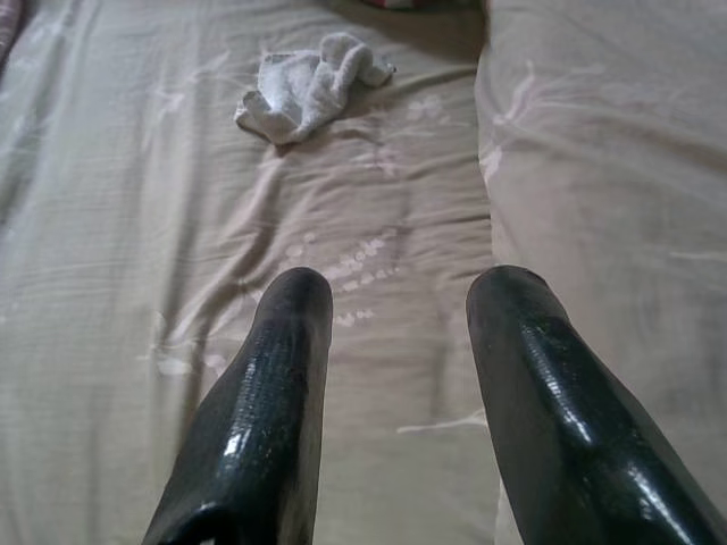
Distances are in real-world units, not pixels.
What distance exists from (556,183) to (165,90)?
53.2cm

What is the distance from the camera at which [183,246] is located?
1.560 feet

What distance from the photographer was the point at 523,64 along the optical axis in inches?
16.64

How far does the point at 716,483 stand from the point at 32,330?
1.767 feet

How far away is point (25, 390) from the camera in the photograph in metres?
0.410

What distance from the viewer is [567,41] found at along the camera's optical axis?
0.405 metres

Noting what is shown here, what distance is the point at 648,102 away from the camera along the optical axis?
34.2cm

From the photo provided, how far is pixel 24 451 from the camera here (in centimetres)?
37.9

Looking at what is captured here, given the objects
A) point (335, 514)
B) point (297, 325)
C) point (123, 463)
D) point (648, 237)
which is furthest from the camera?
point (123, 463)

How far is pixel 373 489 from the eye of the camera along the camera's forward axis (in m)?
0.330

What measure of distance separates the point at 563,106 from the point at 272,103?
33.3 cm

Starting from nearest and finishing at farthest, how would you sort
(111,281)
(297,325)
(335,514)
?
(297,325) < (335,514) < (111,281)

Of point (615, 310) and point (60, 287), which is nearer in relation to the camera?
point (615, 310)

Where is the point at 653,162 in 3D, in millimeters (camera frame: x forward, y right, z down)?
(311, 199, -74)

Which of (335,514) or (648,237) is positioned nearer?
(648,237)

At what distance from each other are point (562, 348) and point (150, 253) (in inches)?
18.92

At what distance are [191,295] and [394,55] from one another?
0.399 m

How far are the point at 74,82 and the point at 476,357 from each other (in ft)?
2.499

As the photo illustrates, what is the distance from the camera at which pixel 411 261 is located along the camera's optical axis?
43.9 centimetres

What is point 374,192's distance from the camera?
49.2cm

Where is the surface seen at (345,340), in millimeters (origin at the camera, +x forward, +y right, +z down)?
(401, -16, 60)

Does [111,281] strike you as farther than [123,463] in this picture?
Yes

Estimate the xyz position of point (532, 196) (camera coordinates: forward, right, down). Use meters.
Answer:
(0.346, 0.127, -0.056)
